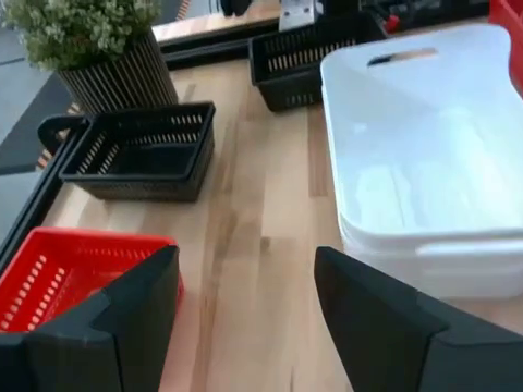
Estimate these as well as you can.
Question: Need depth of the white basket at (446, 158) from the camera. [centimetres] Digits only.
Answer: 30.6

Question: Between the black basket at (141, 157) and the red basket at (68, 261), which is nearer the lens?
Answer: red basket

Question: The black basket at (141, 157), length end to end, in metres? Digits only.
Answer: 0.163

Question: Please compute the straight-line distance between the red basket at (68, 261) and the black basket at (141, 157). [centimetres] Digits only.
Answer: 15.9

